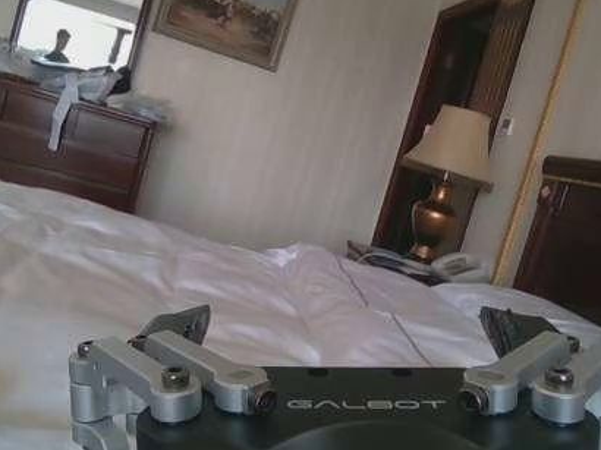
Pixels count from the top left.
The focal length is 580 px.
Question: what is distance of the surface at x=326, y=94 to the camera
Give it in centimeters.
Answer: 377.2 centimeters

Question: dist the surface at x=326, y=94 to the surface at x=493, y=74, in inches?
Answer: 48.2 inches

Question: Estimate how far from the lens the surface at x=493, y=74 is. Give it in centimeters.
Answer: 286.4 centimeters

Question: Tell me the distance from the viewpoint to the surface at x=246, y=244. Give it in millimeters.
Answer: 3856 millimeters

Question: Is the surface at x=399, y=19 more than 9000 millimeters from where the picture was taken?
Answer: no

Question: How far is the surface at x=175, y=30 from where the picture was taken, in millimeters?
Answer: 3506 millimeters

